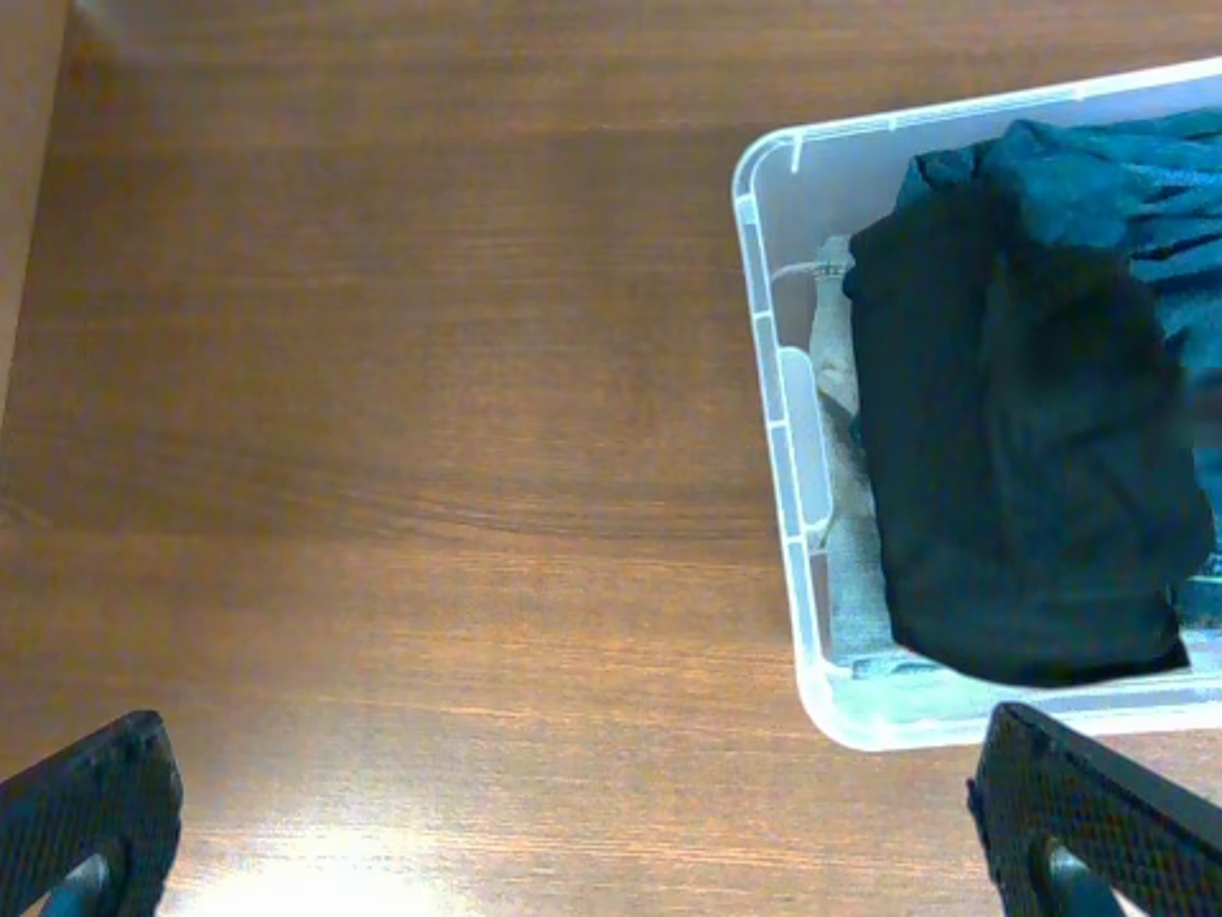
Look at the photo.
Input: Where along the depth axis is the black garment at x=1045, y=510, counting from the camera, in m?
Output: Approx. 0.355m
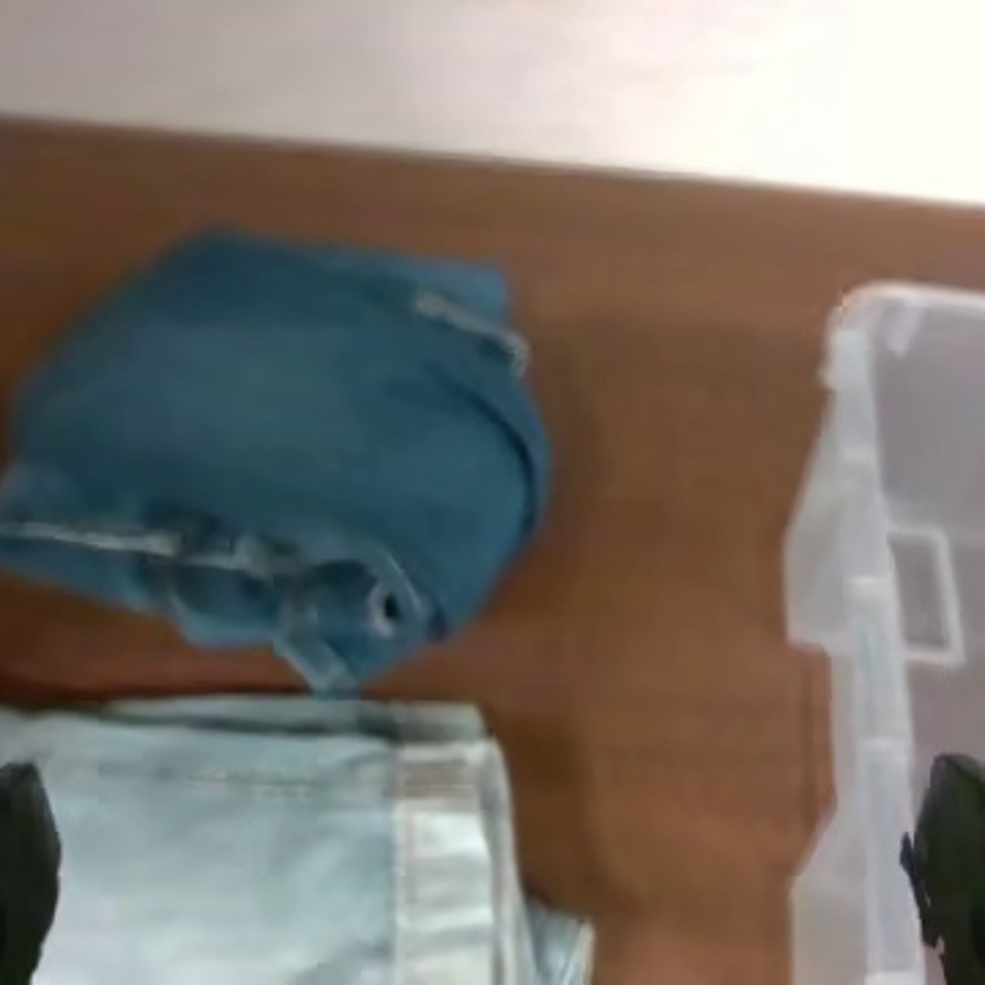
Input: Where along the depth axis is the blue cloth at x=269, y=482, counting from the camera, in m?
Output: Approx. 0.357m
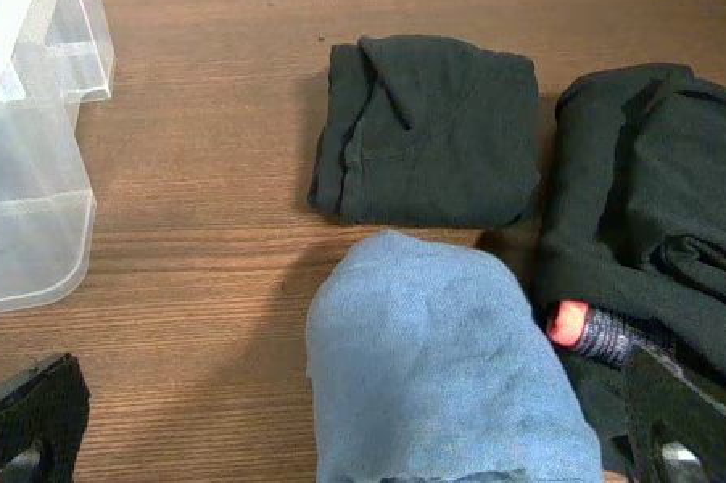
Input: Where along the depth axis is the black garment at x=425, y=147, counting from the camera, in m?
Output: Approx. 0.277m
